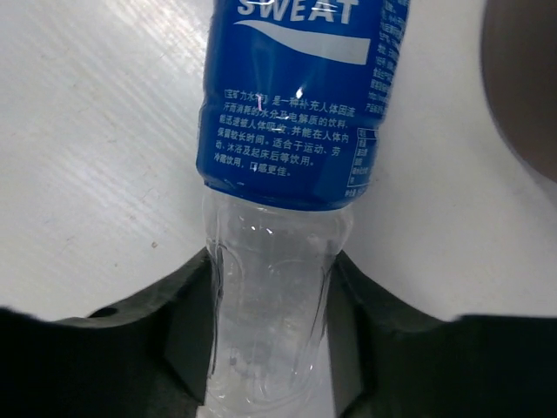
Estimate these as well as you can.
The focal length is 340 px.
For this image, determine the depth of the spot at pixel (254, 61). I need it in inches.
3.5 in

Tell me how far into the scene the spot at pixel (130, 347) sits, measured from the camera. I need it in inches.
2.3 in

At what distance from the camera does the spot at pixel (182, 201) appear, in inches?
6.4 in

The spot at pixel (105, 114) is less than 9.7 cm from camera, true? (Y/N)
N

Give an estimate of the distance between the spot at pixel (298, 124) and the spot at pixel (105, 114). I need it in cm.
10.1 cm

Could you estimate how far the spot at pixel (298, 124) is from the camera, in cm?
9.1 cm

